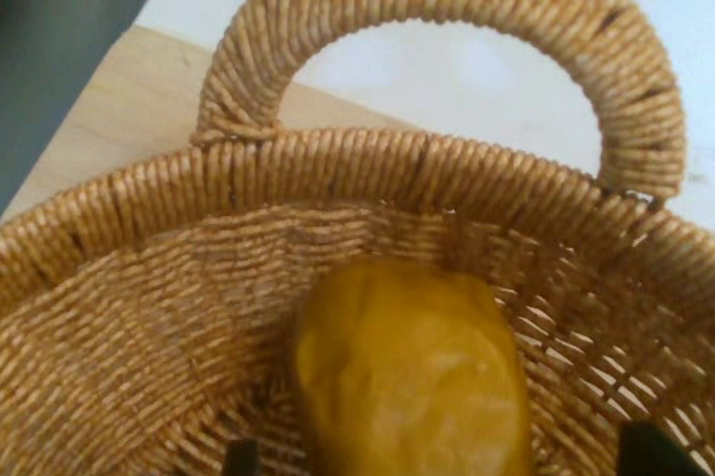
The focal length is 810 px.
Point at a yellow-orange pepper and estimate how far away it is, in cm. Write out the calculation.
Location: (419, 410)
Edge pixels: (303, 435), (529, 406)
Size in the image = √((529 − 303)² + (435 − 406)²) = 228 px
Physical size ≈ 5.5 cm
Distance = focal length × physical size ÷ size in the image = 810 × 5.5 ÷ 228 = 19.5 cm
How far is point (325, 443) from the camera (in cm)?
19.4
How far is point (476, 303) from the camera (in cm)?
20.8
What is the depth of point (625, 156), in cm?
17.3
